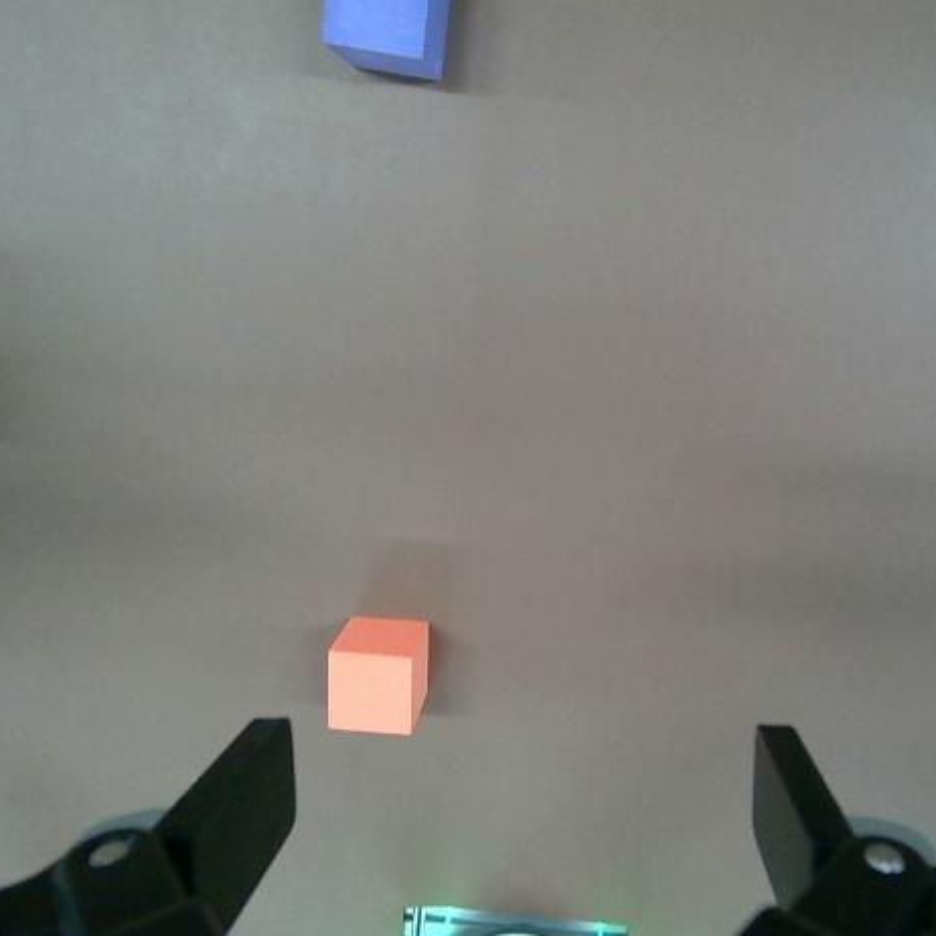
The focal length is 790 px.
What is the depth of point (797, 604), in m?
0.604
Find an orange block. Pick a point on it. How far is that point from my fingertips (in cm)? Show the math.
Where the fingertips would meet: at (530, 738), depth ≈ 16.4 cm
Orange block: at (379, 677), depth ≈ 55.8 cm
Ahead = object depth - fingertip depth = 55.8 - 16.4 = 39.4 cm
Right of the fingertips ≈ -13.4 cm
Down from the fingertips ≈ 10.1 cm
Distance = √(ahead² + right² + down²) = √(39.4² + (-13.4)² + 10.1²) = 42.8 cm
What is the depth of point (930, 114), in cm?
51.9
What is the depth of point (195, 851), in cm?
11.4
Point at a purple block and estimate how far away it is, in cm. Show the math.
Location: (387, 15)
Edge pixels: (322, 16), (448, 23)
Span in the image = √((448 - 322)² + (23 - 16)²) = 126 px
True span ≈ 7.3 cm
Distance from the camera = focal length × true span / span in the image = 790 × 7.3 / 126 = 45.8 cm
